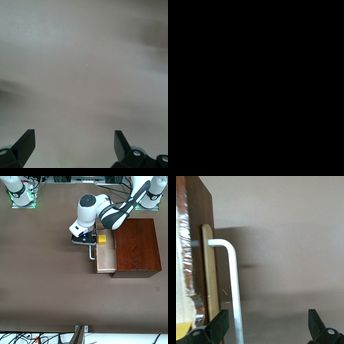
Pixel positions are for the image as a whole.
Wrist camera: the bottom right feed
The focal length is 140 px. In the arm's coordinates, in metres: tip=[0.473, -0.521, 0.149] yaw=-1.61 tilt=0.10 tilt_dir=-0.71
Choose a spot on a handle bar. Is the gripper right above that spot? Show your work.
Handle bar: pixel (234, 291)
Going straight down, the gripper lands at: (269, 287)
Error right in the picture ≈ -0.036 m
Error up in the picture ≈ 0.031 m, after correcting for the viewing angle (in raw pixels, the point is below the landing spot)
Picture right, in the arm's axes = (cos(yaw), sin(yaw)) = (cos(-1.61), sin(-1.61)) = (-0.039, -0.999)
Picture up, in the arm's axes = (-sin(yaw), cos(yaw)) = (0.999, -0.039)
Move = error right × picture right + error up × picture up = -0.036 × (-0.039, -0.999) + 0.031 × (0.999, -0.039) = (0.032, 0.035) m
Target = tip + move = (0.473, -0.521) + (0.032, 0.035) = (0.505, -0.486) m
Length of the move = √(0.032² + 0.035²) = 0.047 m
Lined up (within 0.02 m)? 0.047 ≥ 0.02, so no
